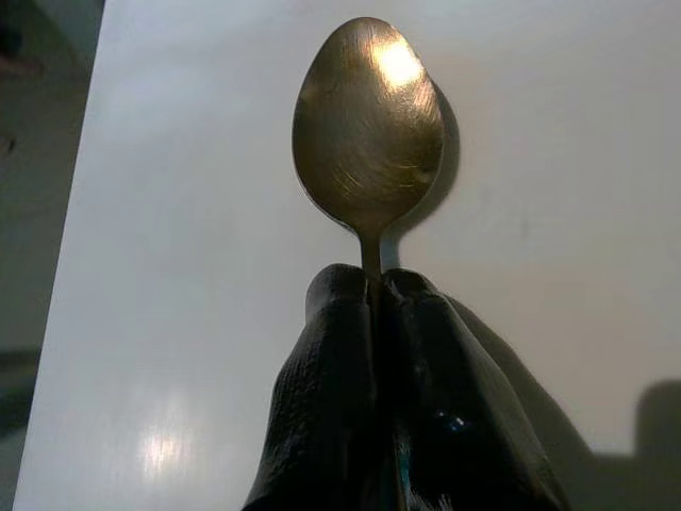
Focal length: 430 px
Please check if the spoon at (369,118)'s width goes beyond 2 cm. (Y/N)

Y

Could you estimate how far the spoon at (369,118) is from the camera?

about 11.8 cm

